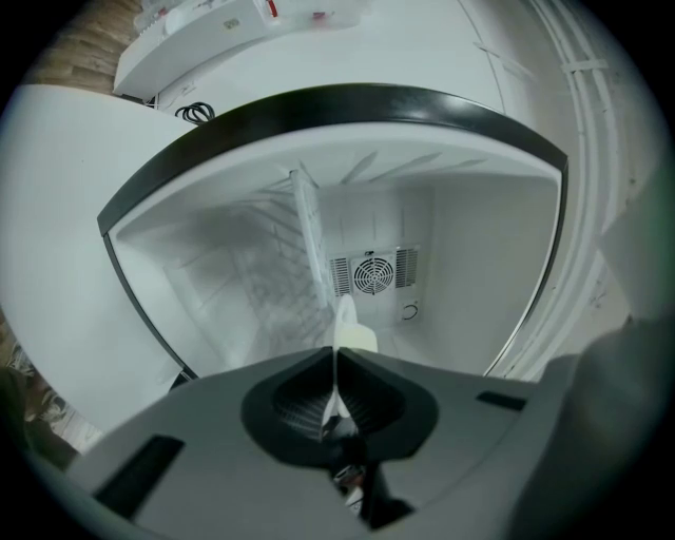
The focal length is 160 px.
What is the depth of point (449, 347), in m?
0.266
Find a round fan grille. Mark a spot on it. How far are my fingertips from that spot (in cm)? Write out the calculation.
Where the fingertips would meet: pixel (347, 342), depth ≈ 11.0 cm
Round fan grille: pixel (373, 274), depth ≈ 30.9 cm
Ahead = object depth - fingertip depth = 30.9 - 11.0 = 19.9 cm
Right of the fingertips ≈ 6.6 cm
Down from the fingertips ≈ -4.2 cm
Straight-line distance = sqrt(ahead^2 + right^2 + down^2) = sqrt(19.9^2 + 6.6^2 + (-4.2)^2) = 21.4 cm
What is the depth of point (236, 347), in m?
0.216
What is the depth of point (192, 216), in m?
0.157
